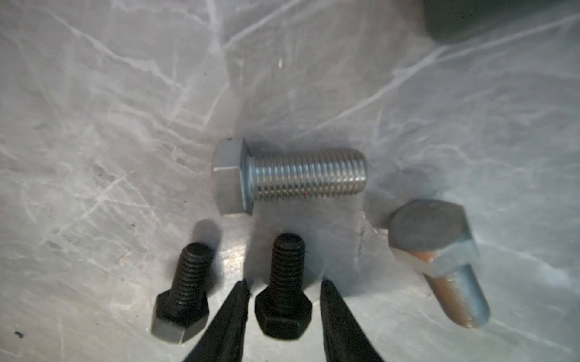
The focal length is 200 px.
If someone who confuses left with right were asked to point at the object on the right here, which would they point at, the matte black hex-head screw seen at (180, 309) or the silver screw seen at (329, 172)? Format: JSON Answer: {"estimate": "the matte black hex-head screw"}
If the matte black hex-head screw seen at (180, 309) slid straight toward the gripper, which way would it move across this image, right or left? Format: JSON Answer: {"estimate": "right"}
